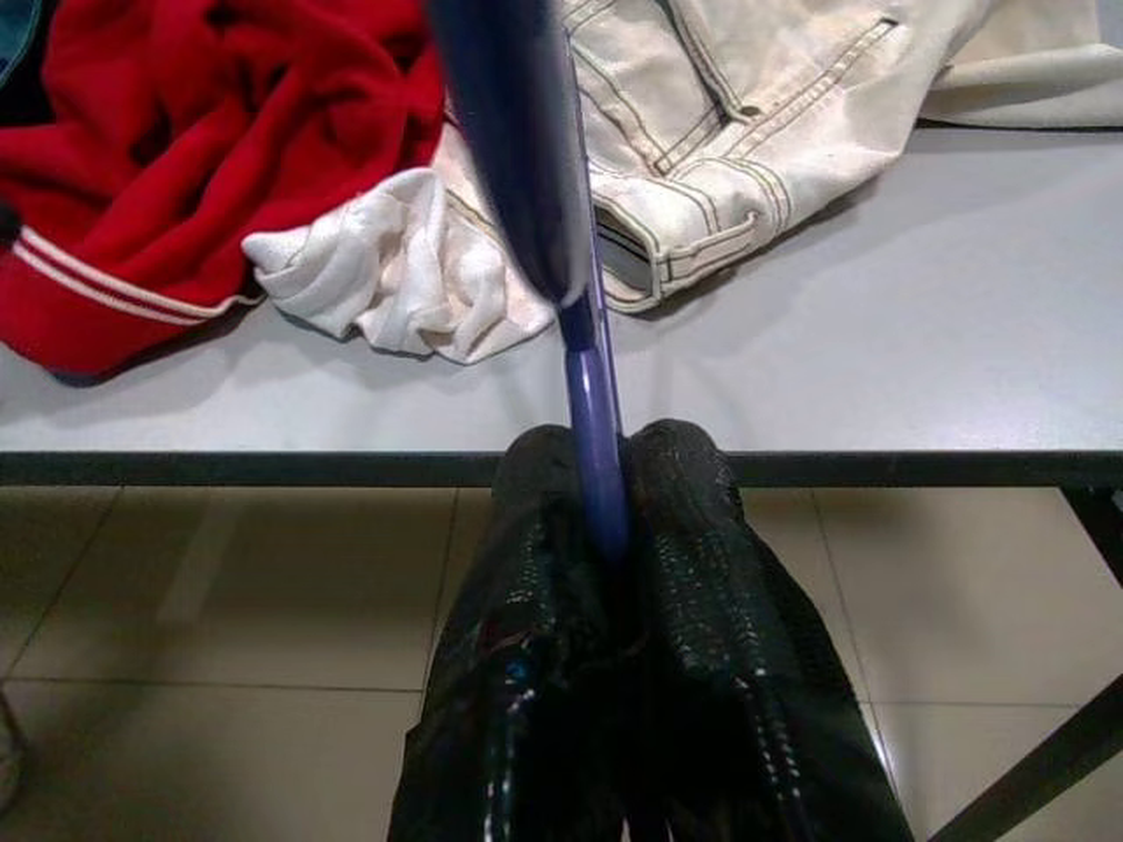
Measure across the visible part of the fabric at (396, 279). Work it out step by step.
Physical span ≈ 5.9 cm
Opposite edges: (362, 194), (428, 355)
Apparent span = √((428 − 362)² + (355 − 194)²) = 174 px
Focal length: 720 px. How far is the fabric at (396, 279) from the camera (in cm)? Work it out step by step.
Depth = focal length × physical span ÷ apparent span = 720 × 5.9 ÷ 174 = 24.4 cm
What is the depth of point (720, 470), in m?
0.083
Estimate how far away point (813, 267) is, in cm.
28.3
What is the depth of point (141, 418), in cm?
23.5
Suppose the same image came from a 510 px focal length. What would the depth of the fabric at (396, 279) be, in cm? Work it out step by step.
Depth = focal length × physical span ÷ apparent span = 510 × 5.9 ÷ 174 = 17.3 cm
